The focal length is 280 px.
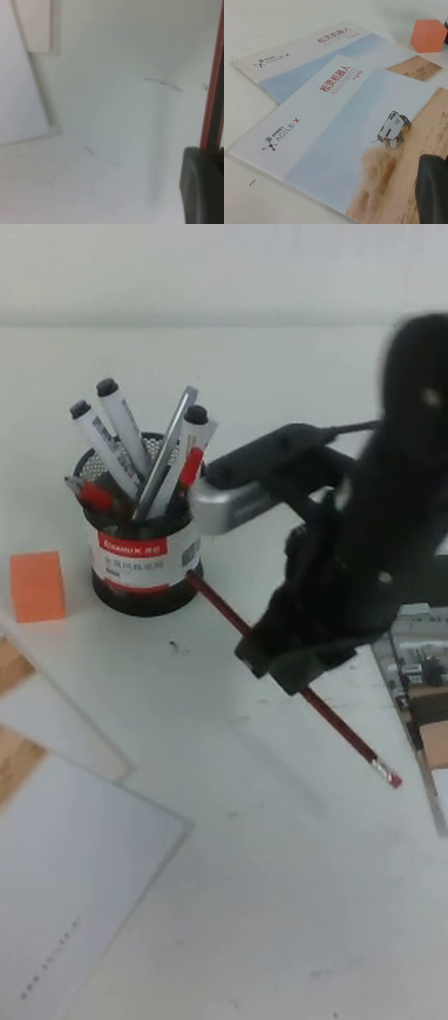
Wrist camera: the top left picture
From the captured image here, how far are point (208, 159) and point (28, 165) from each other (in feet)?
0.514

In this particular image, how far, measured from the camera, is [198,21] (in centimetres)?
18.8

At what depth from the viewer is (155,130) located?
20.3cm

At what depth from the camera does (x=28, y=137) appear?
21.6 centimetres

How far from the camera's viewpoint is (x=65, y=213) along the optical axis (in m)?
0.220

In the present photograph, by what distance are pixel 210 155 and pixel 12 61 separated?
0.160 meters

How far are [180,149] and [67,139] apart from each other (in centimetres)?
8.2

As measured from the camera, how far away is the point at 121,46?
19.7 centimetres

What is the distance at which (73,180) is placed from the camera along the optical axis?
8.51 inches

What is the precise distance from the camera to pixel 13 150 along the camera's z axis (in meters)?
0.219

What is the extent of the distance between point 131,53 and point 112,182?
9.6cm

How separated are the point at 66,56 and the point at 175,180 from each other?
0.120 meters

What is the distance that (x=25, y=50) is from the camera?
0.675 ft

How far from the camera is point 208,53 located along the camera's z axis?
0.627 feet

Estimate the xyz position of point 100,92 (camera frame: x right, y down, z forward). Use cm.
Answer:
(-0.8, -1.4, 20.4)

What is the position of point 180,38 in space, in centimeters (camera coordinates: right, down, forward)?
(4.6, -4.9, 19.1)

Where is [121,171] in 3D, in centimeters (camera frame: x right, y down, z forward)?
(0.7, 4.5, 21.1)

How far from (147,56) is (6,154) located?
0.132m
